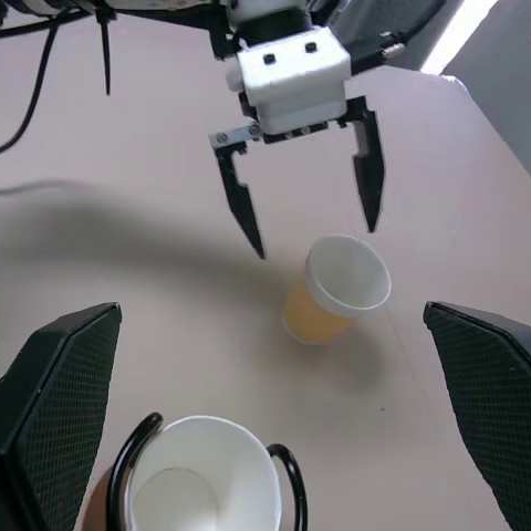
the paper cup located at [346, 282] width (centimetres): 6.1
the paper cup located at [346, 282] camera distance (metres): 0.363
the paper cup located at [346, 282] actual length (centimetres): 9.6
